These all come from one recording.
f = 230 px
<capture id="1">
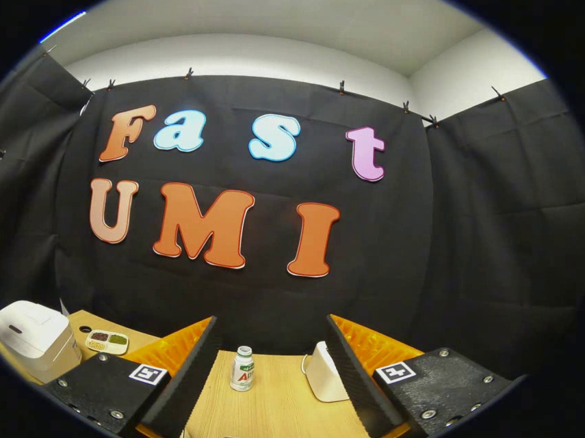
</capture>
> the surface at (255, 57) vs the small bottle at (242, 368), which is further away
Of the surface at (255, 57) and the small bottle at (242, 368), the one sitting further away is the surface at (255, 57).
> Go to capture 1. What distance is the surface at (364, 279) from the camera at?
The distance from the camera to the surface at (364, 279) is 82.9 centimetres.
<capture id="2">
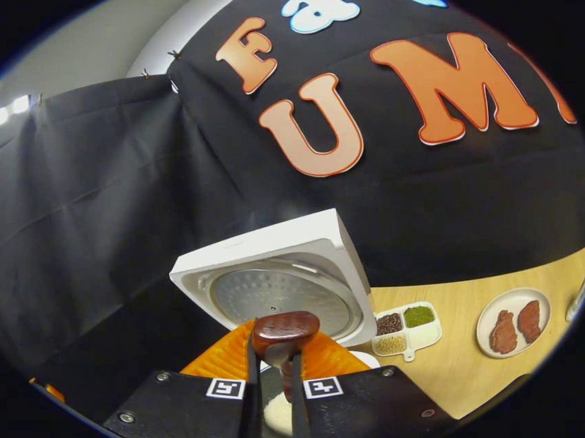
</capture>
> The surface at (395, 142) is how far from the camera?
The surface at (395, 142) sits 47.8 centimetres from the camera.
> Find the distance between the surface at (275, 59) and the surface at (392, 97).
Measured in 3D, the distance from the surface at (275, 59) to the surface at (392, 97) is 38.1 centimetres.
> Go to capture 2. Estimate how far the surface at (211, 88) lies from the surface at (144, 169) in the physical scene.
The straight-line distance between the surface at (144, 169) and the surface at (211, 88) is 46.7 centimetres.
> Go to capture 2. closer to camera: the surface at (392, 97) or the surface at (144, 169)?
Between the surface at (392, 97) and the surface at (144, 169), the one more in the foreground is the surface at (392, 97).
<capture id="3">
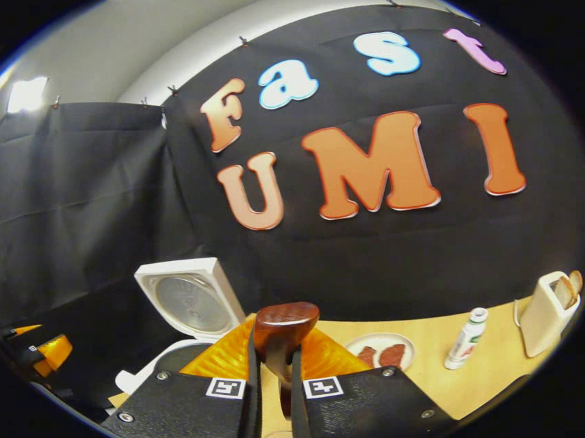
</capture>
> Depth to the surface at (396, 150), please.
In this image, the depth of the surface at (396, 150) is roughly 55.9 centimetres.
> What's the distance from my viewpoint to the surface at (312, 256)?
From the lens, the surface at (312, 256) is about 77.7 centimetres away.
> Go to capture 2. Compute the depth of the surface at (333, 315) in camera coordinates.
The image puts the surface at (333, 315) at a depth of 22.6 centimetres.
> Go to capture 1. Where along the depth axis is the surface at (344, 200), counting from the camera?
The surface at (344, 200) is at a depth of 85.4 centimetres.
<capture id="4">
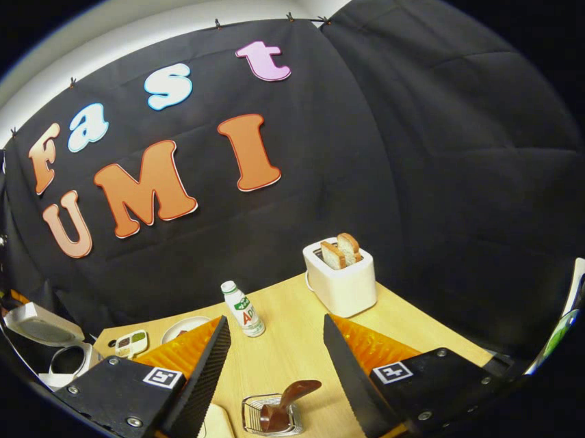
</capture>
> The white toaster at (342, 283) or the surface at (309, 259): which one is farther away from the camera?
Between the white toaster at (342, 283) and the surface at (309, 259), the greater distance from the camera belongs to the surface at (309, 259).
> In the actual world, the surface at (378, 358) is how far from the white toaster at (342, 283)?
The vector from the surface at (378, 358) to the white toaster at (342, 283) has a length of 37.8 centimetres.
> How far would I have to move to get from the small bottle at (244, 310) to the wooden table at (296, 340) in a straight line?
The distance of the small bottle at (244, 310) from the wooden table at (296, 340) is about 15.9 centimetres.
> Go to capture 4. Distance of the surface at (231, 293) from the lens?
From the lens, the surface at (231, 293) is about 48.5 centimetres away.
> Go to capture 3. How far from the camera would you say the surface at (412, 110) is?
The distance between the camera and the surface at (412, 110) comes out to 50.0 centimetres.
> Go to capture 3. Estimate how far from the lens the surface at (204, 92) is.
The surface at (204, 92) lies at roughly 86.0 centimetres from the camera.
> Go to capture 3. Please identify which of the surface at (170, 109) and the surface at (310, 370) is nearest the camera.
Of the surface at (170, 109) and the surface at (310, 370), nearest the camera position is the surface at (310, 370).
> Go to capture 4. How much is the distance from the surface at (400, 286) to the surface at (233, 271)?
Measured in 3D, the distance from the surface at (400, 286) to the surface at (233, 271) is 84.2 centimetres.
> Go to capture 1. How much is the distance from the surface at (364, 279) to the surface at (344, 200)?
The surface at (344, 200) lies at a distance from the surface at (364, 279) of about 37.5 centimetres.
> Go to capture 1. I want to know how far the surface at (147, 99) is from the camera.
Relative to the camera, the surface at (147, 99) sits at a depth of 75.9 centimetres.
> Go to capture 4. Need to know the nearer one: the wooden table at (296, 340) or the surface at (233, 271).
Of the wooden table at (296, 340) and the surface at (233, 271), the shallower in depth is the wooden table at (296, 340).
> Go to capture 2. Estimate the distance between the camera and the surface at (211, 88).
The image puts the surface at (211, 88) at a depth of 71.4 centimetres.
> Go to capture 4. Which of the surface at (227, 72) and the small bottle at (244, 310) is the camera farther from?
Between the surface at (227, 72) and the small bottle at (244, 310), the object deeper in the scene is the surface at (227, 72).
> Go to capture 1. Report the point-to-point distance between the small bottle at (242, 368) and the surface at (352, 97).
The small bottle at (242, 368) and the surface at (352, 97) are 134.5 centimetres apart.
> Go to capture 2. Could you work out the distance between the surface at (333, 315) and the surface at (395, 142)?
Measured point to point, the surface at (333, 315) and the surface at (395, 142) are 47.5 centimetres apart.
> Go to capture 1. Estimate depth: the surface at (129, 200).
The z-distance from the camera to the surface at (129, 200) is 72.6 centimetres.
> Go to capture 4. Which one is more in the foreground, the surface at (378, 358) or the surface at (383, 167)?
Between the surface at (378, 358) and the surface at (383, 167), the one closer to the camera is the surface at (378, 358).
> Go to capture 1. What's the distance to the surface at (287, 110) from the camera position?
Seen from the camera, the surface at (287, 110) lies at a depth of 87.0 centimetres.
